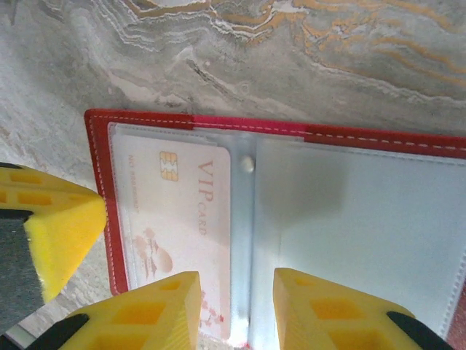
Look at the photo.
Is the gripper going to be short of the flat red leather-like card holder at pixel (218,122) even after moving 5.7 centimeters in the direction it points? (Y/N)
N
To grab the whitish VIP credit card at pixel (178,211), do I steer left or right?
To reach the whitish VIP credit card at pixel (178,211), the hand has to go left.
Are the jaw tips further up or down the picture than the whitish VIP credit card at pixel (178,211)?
The jaw tips are further down in the picture.
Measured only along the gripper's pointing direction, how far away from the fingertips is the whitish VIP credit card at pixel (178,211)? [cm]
The fingertips would come level with the whitish VIP credit card at pixel (178,211) after a forward move of 3.4 centimeters.
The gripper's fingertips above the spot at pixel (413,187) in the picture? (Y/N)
N.
